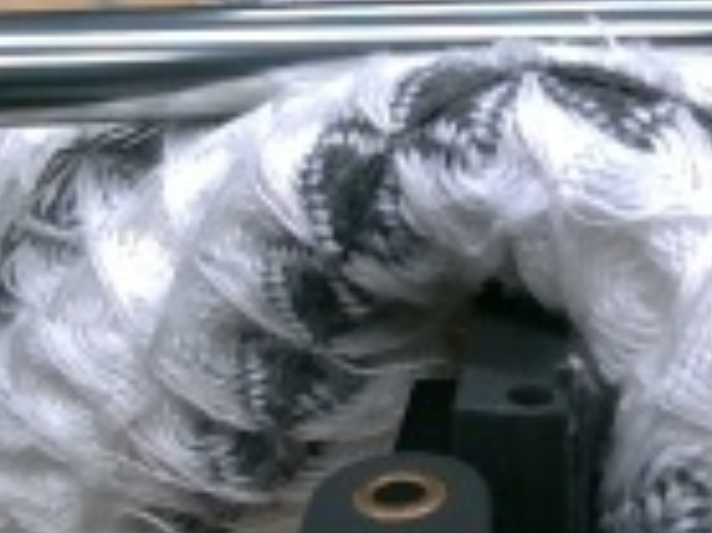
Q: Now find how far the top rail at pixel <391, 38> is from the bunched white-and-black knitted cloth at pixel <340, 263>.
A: around 0.018 metres
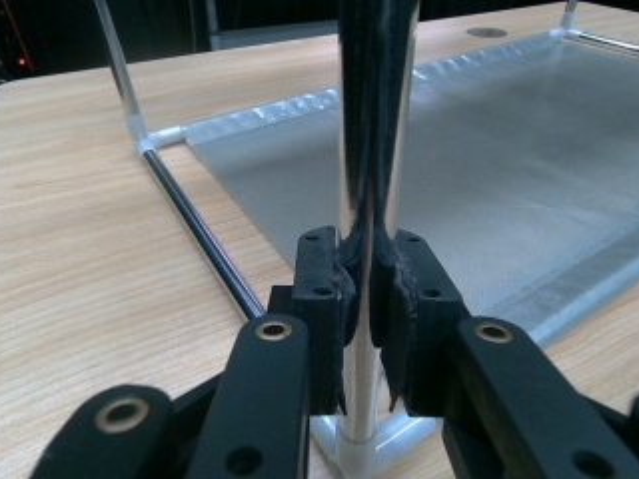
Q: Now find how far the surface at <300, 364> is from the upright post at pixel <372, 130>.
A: around 0.039 metres
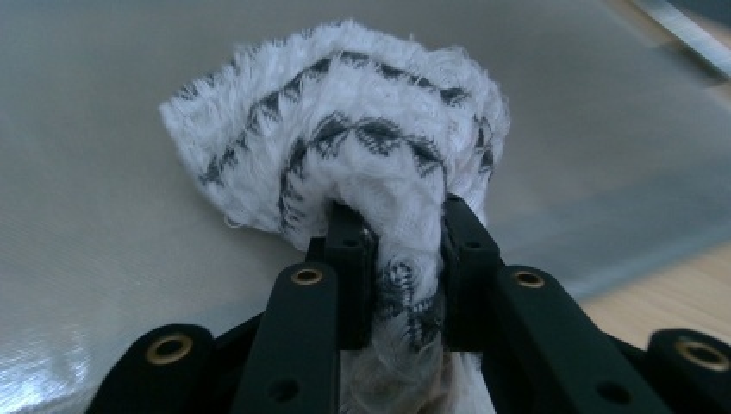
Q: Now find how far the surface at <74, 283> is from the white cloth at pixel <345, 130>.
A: around 0.114 metres
